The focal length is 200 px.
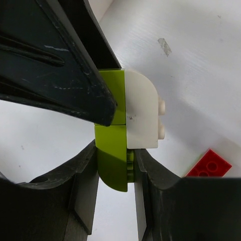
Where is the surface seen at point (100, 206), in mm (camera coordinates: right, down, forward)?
(-34, 149, 343)

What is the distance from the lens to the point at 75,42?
0.291 feet

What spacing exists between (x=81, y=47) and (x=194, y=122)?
0.764ft

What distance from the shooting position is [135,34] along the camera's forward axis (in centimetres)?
31.6

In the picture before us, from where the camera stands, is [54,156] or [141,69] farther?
[54,156]

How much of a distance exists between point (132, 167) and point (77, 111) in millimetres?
53

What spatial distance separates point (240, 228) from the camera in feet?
0.094

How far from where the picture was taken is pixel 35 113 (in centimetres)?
39.6

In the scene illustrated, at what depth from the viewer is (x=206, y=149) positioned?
27.9 cm

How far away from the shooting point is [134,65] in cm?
31.8

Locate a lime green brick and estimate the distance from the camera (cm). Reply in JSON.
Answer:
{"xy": [112, 150], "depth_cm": 12.3}

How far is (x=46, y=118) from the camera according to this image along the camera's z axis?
38.5cm

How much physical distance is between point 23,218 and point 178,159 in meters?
0.275

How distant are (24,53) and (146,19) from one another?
10.56 inches

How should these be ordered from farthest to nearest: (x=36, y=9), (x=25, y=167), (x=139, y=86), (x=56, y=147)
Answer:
1. (x=25, y=167)
2. (x=56, y=147)
3. (x=139, y=86)
4. (x=36, y=9)

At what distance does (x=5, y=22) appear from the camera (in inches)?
3.48

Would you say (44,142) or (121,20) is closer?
(121,20)

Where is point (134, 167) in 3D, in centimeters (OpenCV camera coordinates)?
(0.9, 3.0, 12.6)

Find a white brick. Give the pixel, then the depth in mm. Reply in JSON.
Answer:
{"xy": [142, 110], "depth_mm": 114}
